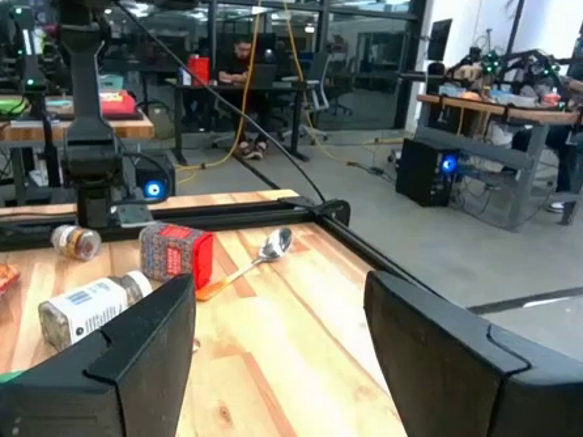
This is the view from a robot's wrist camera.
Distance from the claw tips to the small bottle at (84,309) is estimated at 35 cm.
